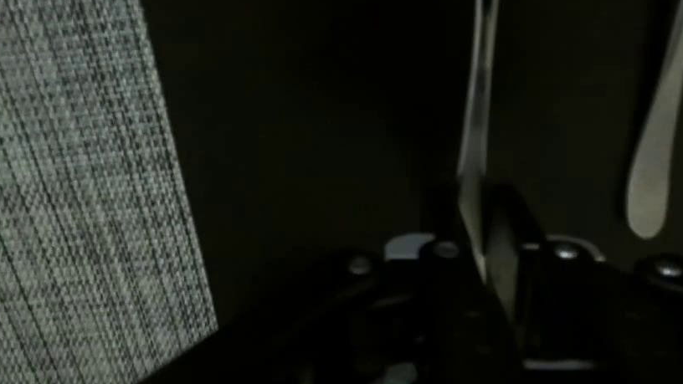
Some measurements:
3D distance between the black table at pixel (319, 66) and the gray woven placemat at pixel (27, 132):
9 centimetres
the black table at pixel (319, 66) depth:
18 centimetres
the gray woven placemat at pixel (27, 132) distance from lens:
19 centimetres
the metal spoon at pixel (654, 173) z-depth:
20 centimetres
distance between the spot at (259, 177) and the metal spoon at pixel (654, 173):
13 centimetres
